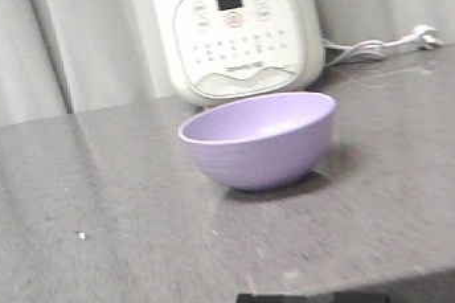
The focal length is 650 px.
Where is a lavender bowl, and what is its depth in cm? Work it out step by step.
Position in the image: (261, 142)
Opposite edges: (191, 155), (331, 129)
Apparent span = sqrt((331 - 191)^2 + (155 - 129)^2) = 142 px
True span: about 11.4 cm
Distance from the camera = focal length * true span / apparent span = 650 * 11.4 / 142 = 52.2 cm
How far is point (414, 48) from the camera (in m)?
0.972
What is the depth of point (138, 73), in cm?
99.1
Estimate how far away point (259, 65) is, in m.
0.792
